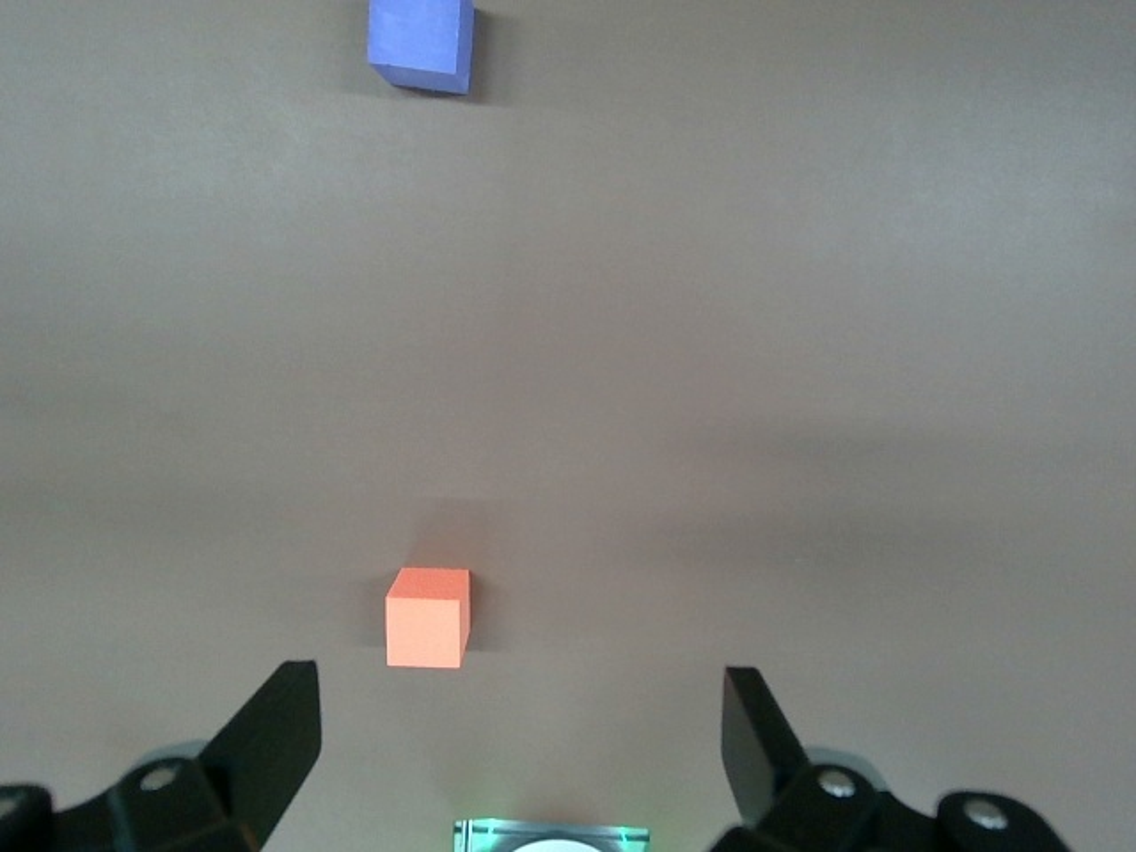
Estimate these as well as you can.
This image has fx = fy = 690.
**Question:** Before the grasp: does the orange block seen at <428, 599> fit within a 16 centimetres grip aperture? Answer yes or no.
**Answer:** Yes

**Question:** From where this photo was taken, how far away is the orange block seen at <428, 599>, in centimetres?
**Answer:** The camera is 56.5 centimetres from the orange block seen at <428, 599>.

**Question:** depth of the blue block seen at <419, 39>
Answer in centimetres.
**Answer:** Close to 45.8 centimetres.

